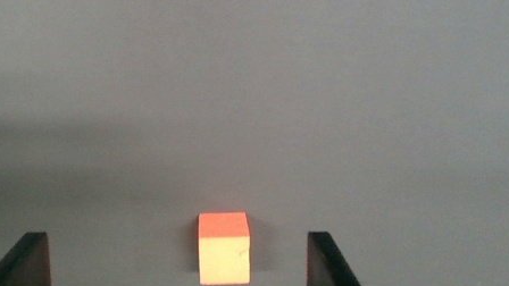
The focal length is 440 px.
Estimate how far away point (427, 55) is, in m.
0.534
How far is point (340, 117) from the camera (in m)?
0.550
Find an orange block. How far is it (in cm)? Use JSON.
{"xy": [224, 237], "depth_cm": 51.9}
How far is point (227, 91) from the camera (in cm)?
54.5
